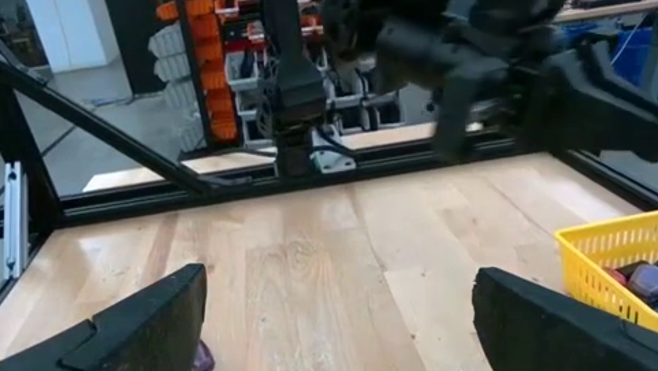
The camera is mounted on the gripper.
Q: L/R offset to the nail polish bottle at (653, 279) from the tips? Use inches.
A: Around 11 in to the right.
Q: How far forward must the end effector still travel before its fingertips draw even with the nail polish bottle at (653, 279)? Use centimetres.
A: Roughly 20 cm.
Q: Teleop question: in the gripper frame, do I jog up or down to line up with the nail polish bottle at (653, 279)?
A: Shift down.
